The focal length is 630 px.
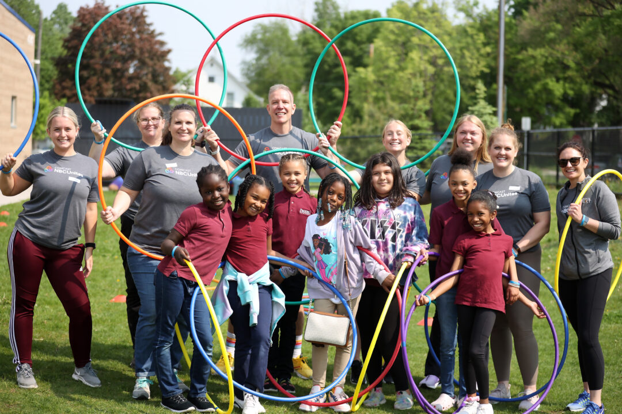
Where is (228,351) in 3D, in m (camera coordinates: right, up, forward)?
(-0.77, -1.36, 5.97)

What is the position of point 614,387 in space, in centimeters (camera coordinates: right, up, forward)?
(273, -163, 572)

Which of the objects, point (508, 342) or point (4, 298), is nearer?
point (508, 342)

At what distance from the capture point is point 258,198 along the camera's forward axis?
488 cm

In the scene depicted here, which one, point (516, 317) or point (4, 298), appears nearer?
point (516, 317)

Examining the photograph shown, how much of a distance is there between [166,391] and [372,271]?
1.83 m

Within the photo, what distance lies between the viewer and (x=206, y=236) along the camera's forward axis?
473cm

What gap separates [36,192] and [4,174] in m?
0.29

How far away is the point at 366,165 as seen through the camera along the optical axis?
17.0ft

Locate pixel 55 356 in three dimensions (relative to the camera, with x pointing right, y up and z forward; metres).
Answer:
(-2.50, -1.47, 6.22)

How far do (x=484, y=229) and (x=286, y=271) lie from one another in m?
1.65

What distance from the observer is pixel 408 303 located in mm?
9000

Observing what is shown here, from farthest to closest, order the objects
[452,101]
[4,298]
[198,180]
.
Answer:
[452,101] > [4,298] > [198,180]

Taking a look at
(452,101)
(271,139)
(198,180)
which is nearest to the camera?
(198,180)

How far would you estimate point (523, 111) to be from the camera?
37906 millimetres

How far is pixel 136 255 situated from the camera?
5059 millimetres

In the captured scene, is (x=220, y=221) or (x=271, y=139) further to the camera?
(x=271, y=139)

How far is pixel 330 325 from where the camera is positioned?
4883 millimetres

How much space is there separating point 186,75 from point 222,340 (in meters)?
43.0

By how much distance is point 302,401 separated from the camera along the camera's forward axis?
193 inches

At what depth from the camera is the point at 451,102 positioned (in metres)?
36.0

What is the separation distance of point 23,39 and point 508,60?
93.2ft

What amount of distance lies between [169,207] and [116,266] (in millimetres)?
6361
